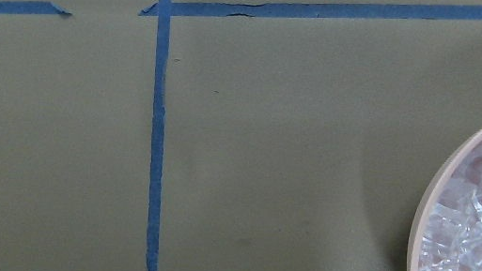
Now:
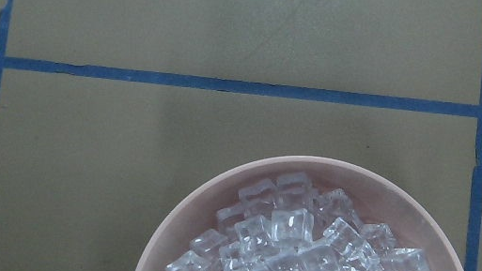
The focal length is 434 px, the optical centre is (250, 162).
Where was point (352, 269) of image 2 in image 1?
out of view
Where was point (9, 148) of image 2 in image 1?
[188, 106]
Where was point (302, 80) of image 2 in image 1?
out of view
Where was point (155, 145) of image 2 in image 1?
[353, 89]
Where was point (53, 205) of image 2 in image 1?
[242, 165]
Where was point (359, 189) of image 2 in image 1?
out of view
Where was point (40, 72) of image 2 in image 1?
[214, 17]
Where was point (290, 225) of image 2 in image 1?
out of view
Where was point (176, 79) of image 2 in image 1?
[372, 10]
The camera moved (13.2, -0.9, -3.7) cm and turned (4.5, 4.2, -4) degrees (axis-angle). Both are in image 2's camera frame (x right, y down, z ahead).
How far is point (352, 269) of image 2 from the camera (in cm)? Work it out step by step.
In image 1: out of view, so can't triangulate
Depth by eye ≈ 29.1 cm
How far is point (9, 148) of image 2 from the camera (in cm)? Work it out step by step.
In image 1: (188, 106)
Lens distortion: small
With the camera's turn undone = (188, 106) rotated by (-4.5, -4.2, 4) degrees = (159, 135)
Disparity in x = 159 - 9 = 150 px
Pixels from centre = 159 - 250 = -91 px
Depth = (focal length * move right - pixels from centre * move ahead) / disparity = (434 * 13.2 - (-91) * (-3.7)) / 150 = (5728.8 - 336.7) / 150 = 5392.1 / 150 = 35.9 cm
